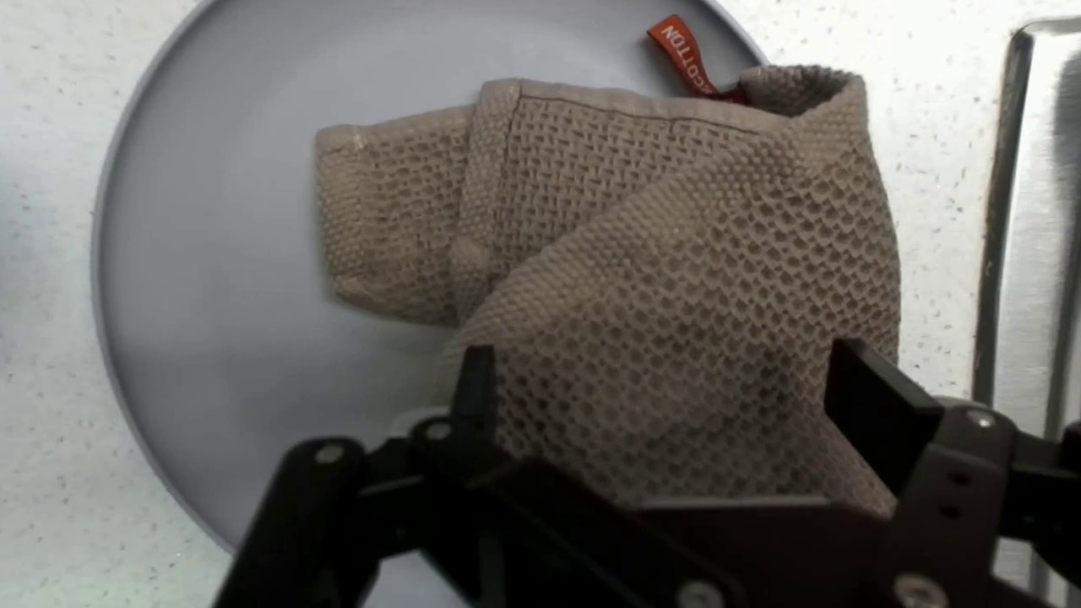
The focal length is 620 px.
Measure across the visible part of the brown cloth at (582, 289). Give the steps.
True size ≈ 18.0 cm
Opposite edges: (335, 289), (899, 289)
Apparent size = 899 − 335 = 564 px
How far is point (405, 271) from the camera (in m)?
0.216
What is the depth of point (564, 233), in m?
0.191
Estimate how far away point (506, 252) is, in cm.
20.0
